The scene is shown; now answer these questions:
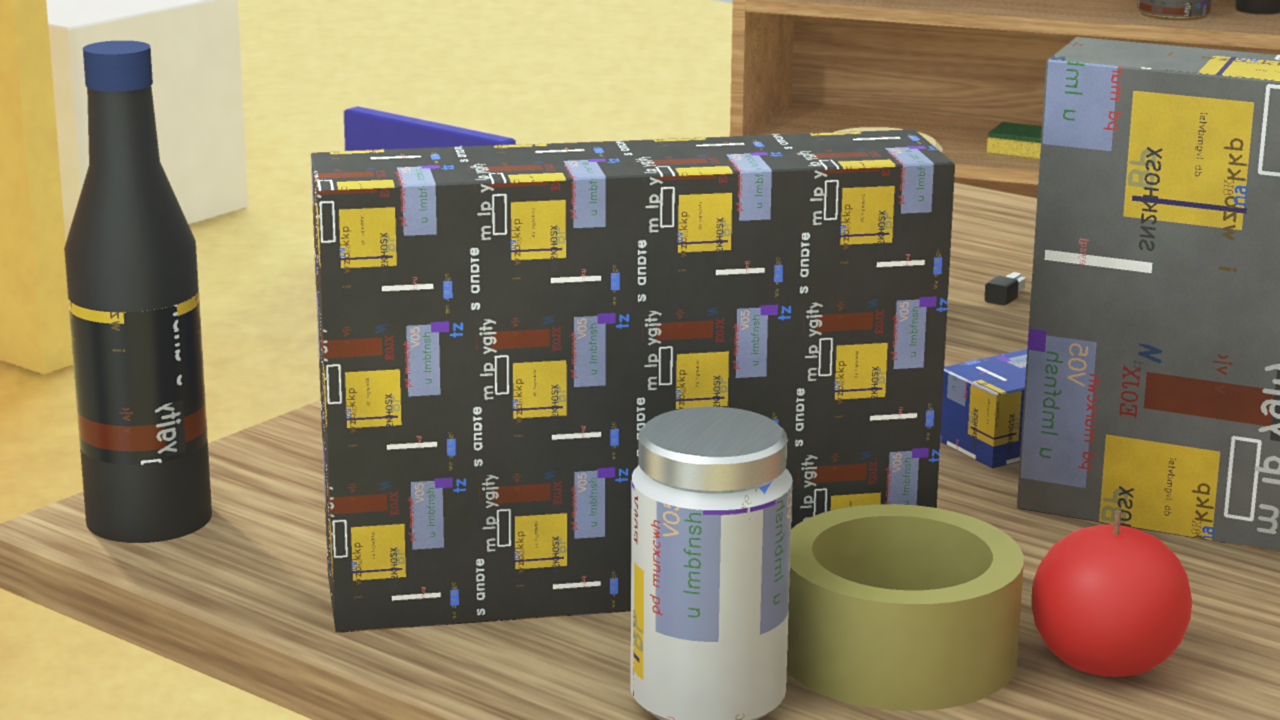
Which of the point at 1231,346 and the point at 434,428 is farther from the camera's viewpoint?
the point at 1231,346

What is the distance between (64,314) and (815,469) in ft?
9.52

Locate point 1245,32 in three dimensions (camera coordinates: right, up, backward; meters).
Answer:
(0.691, 0.374, -2.675)

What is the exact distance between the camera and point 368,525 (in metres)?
1.00

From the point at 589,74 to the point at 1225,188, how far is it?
481.0 cm

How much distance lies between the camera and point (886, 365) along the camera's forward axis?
1023 mm

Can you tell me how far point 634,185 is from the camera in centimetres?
97.5

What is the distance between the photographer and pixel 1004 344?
4.539 feet

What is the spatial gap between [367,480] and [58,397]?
9.115ft

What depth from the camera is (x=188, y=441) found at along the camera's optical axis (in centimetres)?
110.4

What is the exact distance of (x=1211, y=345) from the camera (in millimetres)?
1088

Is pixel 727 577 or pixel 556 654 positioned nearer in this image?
pixel 727 577

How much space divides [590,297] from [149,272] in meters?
0.22

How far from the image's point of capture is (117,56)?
104.4cm

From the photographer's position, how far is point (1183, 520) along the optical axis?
3.674 ft

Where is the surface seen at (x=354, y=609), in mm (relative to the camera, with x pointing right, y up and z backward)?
(-124, -108, -1017)

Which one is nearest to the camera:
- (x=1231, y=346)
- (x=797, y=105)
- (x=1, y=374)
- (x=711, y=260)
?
(x=711, y=260)
